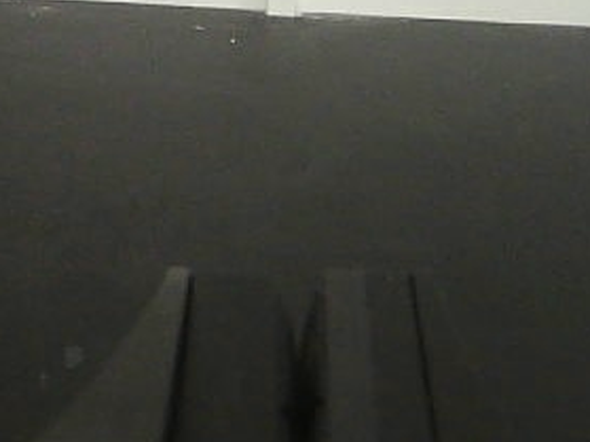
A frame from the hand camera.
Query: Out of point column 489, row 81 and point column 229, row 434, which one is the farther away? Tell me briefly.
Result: That would be point column 489, row 81.
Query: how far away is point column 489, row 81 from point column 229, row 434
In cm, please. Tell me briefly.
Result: Estimated: 65.7 centimeters.
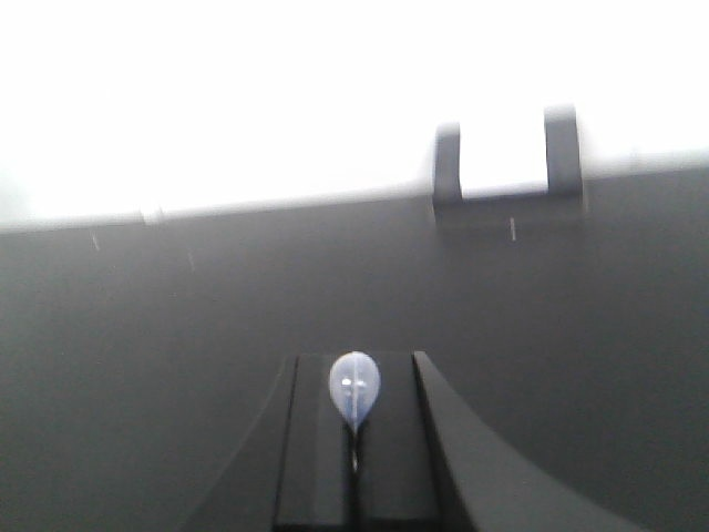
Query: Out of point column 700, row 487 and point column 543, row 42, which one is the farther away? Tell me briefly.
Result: That would be point column 543, row 42.
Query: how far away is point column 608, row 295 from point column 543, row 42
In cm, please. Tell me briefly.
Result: Estimated: 28.7 centimeters.
